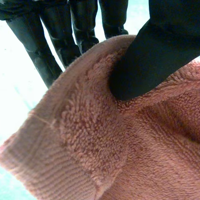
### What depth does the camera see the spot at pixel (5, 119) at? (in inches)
Approximately 24 inches

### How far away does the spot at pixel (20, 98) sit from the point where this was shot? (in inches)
Approximately 25 inches

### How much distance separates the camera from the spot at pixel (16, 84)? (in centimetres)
Approximately 64 centimetres

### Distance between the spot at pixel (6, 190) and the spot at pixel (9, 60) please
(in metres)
Approximately 0.48 metres

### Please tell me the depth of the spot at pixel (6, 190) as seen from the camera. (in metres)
Approximately 0.60 metres

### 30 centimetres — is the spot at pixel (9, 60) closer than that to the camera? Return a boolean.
False

